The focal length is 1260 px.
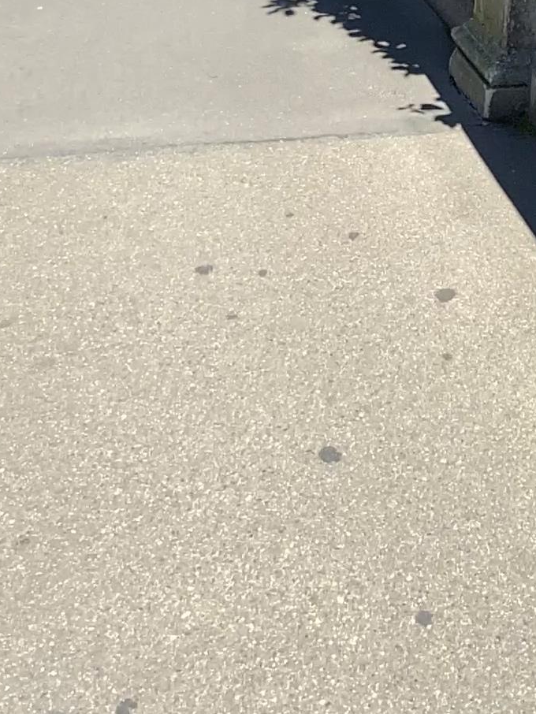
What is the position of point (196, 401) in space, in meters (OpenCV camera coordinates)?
(-0.12, 0.08, 2.24)

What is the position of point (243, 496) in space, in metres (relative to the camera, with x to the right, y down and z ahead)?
(-0.04, 0.21, 2.01)

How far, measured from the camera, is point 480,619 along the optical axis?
1763mm

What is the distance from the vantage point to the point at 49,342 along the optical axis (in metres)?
2.41

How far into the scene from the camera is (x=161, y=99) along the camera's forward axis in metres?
3.50

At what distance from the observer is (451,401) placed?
7.31ft

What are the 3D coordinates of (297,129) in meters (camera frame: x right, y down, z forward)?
(0.08, -0.60, 3.29)

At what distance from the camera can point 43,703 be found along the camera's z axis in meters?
1.67

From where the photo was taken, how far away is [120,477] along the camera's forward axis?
6.73 feet

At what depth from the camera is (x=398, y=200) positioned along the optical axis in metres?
2.91

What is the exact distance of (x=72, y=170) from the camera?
3106mm

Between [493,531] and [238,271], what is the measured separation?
0.94 metres

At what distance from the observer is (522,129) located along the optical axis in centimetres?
322
